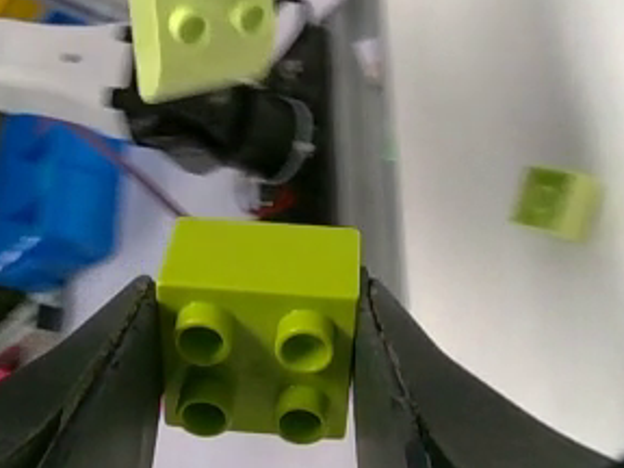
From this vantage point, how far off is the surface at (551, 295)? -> 422mm
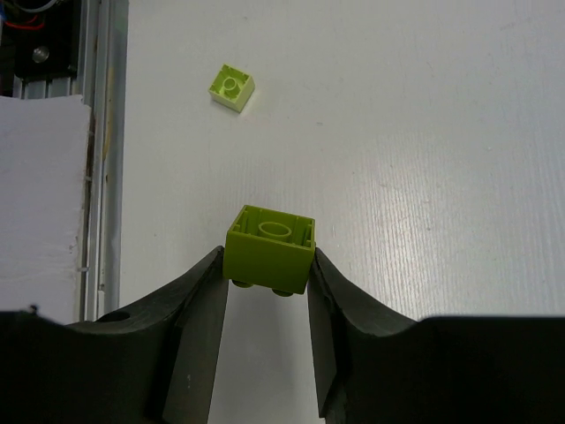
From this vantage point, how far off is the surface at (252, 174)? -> 332mm
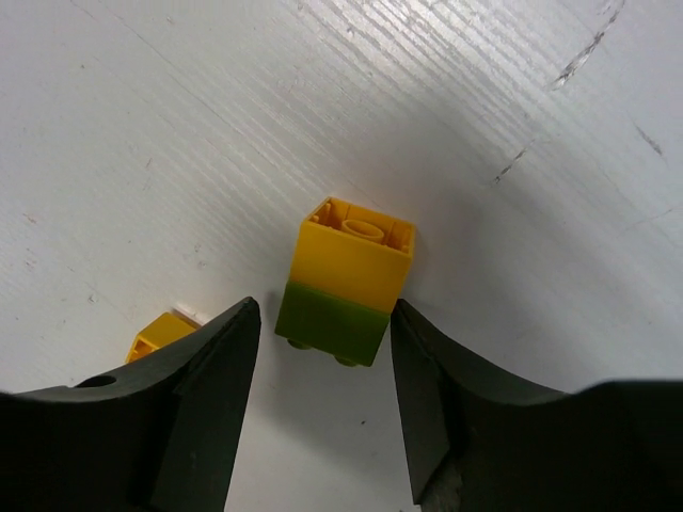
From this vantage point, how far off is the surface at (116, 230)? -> 163mm
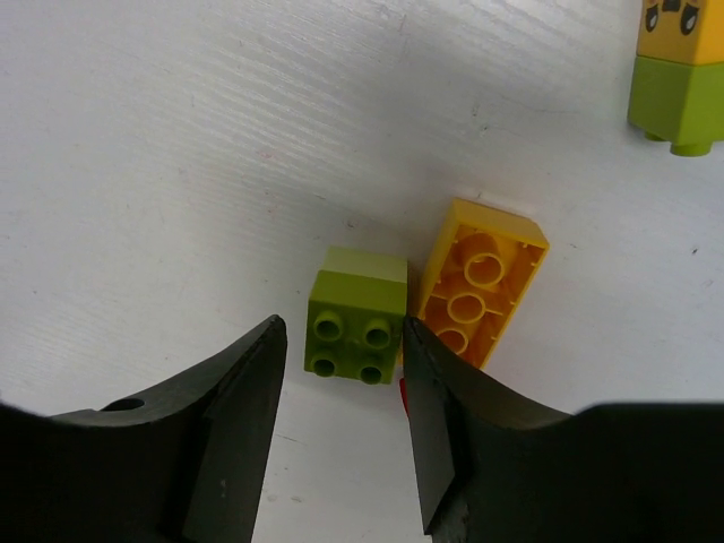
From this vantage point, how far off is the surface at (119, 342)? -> 212mm
